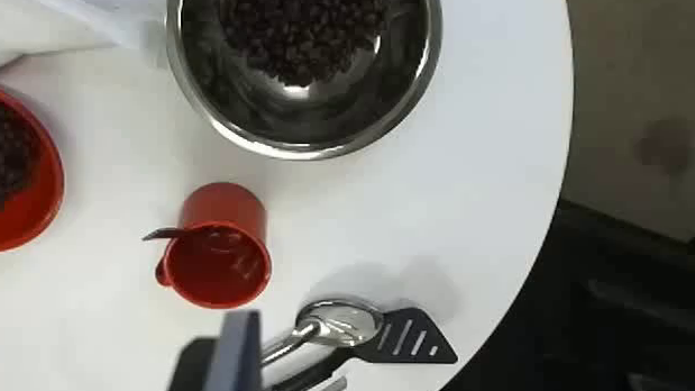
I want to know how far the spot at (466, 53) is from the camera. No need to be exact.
The spot at (466, 53) sits about 27 in away.
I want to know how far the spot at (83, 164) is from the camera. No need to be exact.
The spot at (83, 164) sits about 29 in away.
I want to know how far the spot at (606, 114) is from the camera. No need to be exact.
The spot at (606, 114) sits about 62 in away.
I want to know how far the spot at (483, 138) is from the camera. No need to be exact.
The spot at (483, 138) sits about 29 in away.
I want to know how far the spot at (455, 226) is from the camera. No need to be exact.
The spot at (455, 226) sits about 31 in away.
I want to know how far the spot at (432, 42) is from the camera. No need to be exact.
The spot at (432, 42) sits about 24 in away.
